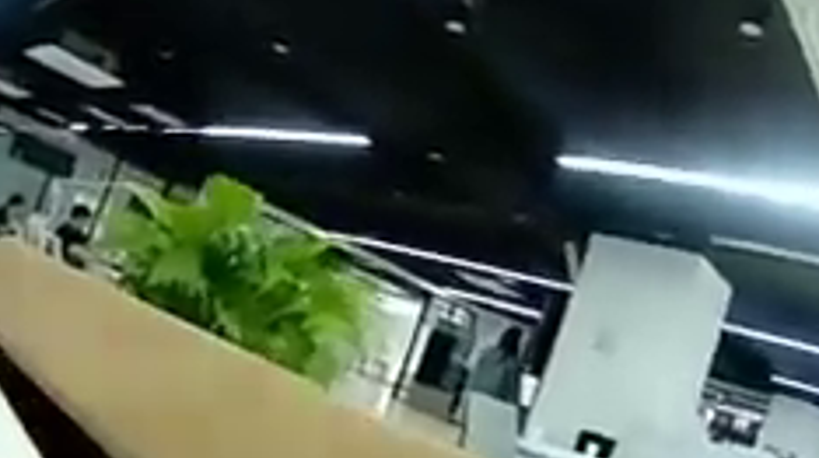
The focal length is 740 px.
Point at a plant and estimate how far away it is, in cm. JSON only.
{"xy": [260, 281], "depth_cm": 83.3}
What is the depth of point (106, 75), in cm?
526.6
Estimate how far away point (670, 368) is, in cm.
557.6
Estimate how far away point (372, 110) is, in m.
5.011
